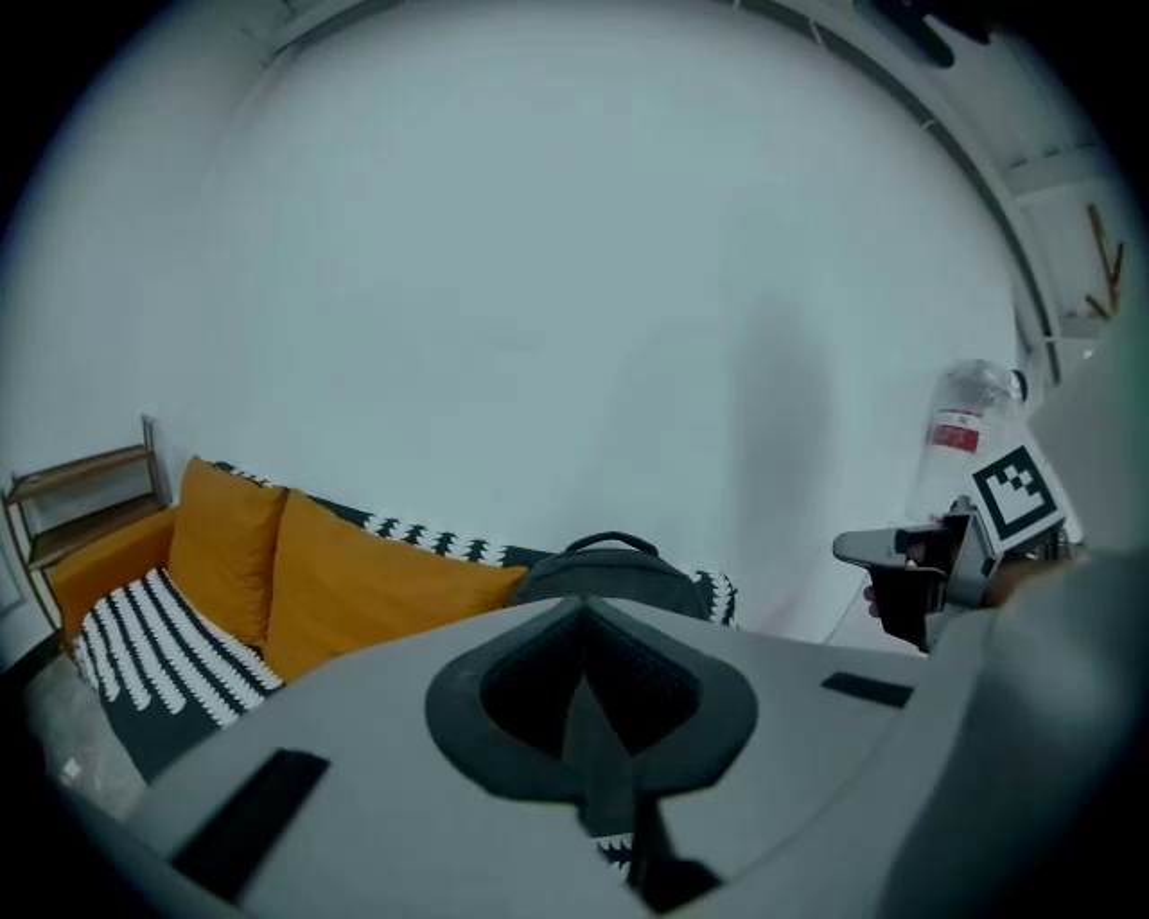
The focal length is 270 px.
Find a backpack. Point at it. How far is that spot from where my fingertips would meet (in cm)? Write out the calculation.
Where the fingertips would meet: at (597, 588), depth ≈ 11.0 cm
Backpack: at (640, 575), depth ≈ 39.5 cm
Forward = object depth − fingertip depth = 39.5 − 11.0 = 28.5 cm
Right of the fingertips ≈ 8.7 cm
Down from the fingertips ≈ 11.9 cm
Total distance = √(forward² + right² + down²) = √(28.5² + 8.7² + 11.9²) = 32.1 cm
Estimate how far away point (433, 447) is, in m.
0.487
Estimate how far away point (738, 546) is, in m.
0.531
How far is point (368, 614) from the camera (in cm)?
31.7
